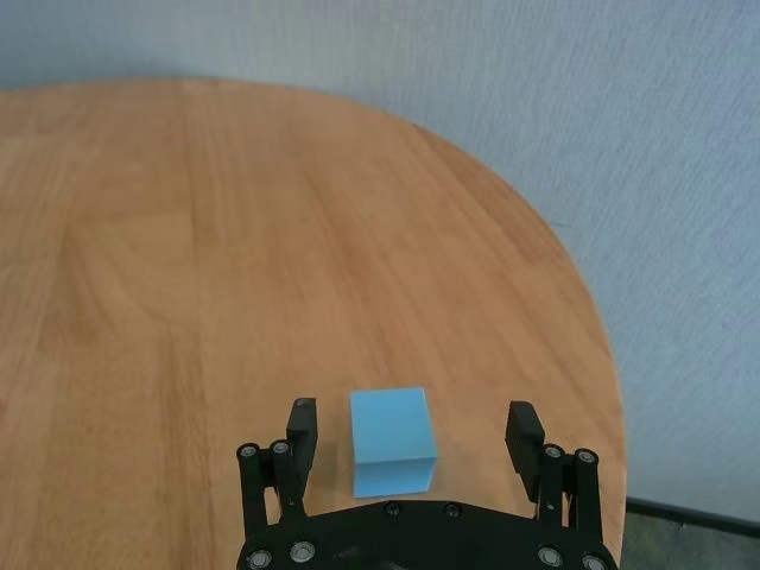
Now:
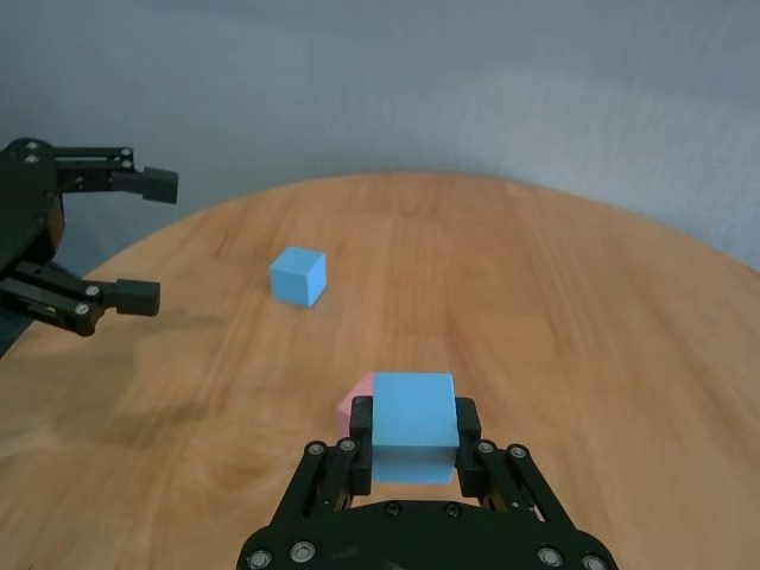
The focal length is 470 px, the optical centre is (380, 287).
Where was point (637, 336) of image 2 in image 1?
[285, 209]
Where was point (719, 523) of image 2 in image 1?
[320, 366]
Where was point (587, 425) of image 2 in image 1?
[205, 310]
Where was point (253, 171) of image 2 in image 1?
out of view
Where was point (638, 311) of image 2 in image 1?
[294, 185]
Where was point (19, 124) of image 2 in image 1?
out of view
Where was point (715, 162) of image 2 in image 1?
[368, 23]
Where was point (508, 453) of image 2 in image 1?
on the gripper
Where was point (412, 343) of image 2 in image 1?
[8, 274]
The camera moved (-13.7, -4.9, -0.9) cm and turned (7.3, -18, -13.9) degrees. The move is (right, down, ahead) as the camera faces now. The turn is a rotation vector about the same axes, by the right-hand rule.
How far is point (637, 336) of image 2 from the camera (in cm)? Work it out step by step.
Same point in image 1: (285, 209)
Lens distortion: small
With the camera's turn undone = (285, 209) rotated by (-7.3, 18, 13.9) degrees = (447, 268)
Shift in x = 447 - 637 = -190 px
Pixels from centre = 447 - 380 = 67 px
Depth = (focal length * move right - pixels from centre * move ahead) / shift = (470 * (-13.7) - 67 * (-0.9)) / (-190) = (-6439 - (-60.3)) / (-190) = -6378.7 / (-190) = 33.6 cm
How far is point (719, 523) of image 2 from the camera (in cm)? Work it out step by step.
Same point in image 1: (320, 366)
Lens distortion: small
With the camera's turn undone = (320, 366) rotated by (-7.3, 18, 13.9) degrees = (443, 430)
Shift in x = 443 - 719 = -276 px
Pixels from centre = 443 - 380 = 63 px
Depth = (focal length * move right - pixels from centre * move ahead) / shift = (470 * (-13.7) - 63 * (-0.9)) / (-276) = (-6439 - (-56.7)) / (-276) = -6382.3 / (-276) = 23.1 cm
